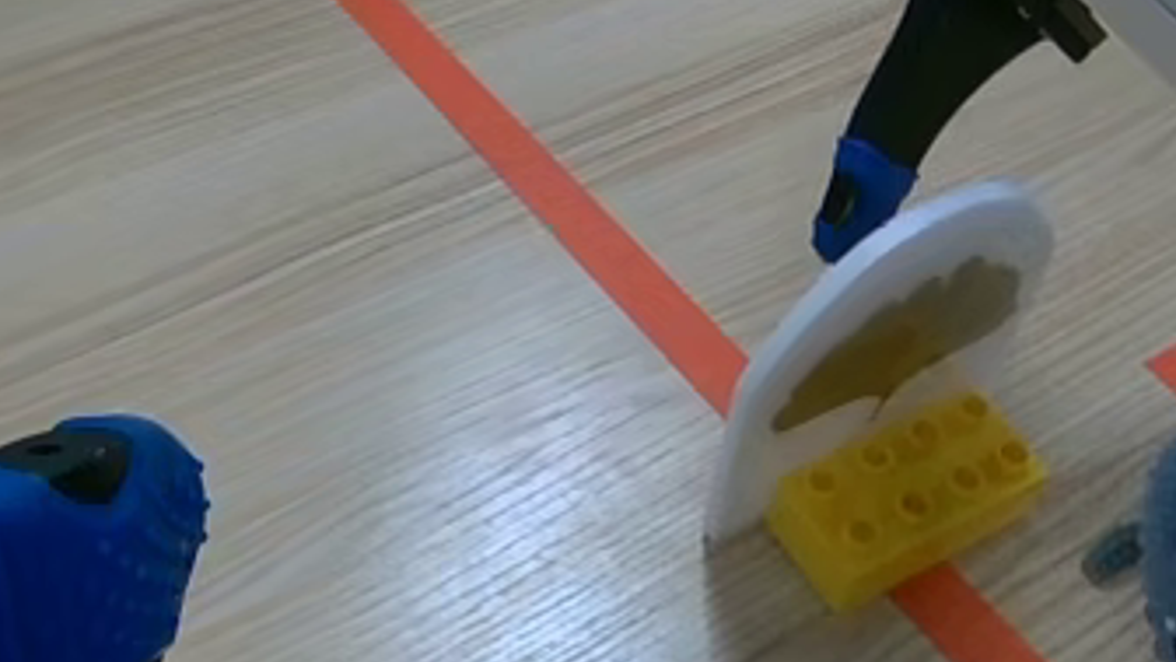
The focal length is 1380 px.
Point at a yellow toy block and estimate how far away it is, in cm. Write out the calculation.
Position in the image: (946, 478)
Opposite edges: (793, 556), (1019, 438)
Size in pixels = √((1019 − 793)² + (556 − 438)²) = 255 px
Real size ≈ 6.5 cm
Distance = focal length × real size / size in pixels = 1380 × 6.5 / 255 = 35.2 cm
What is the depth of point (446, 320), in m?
0.400
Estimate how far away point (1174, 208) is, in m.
0.441
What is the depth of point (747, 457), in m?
0.322
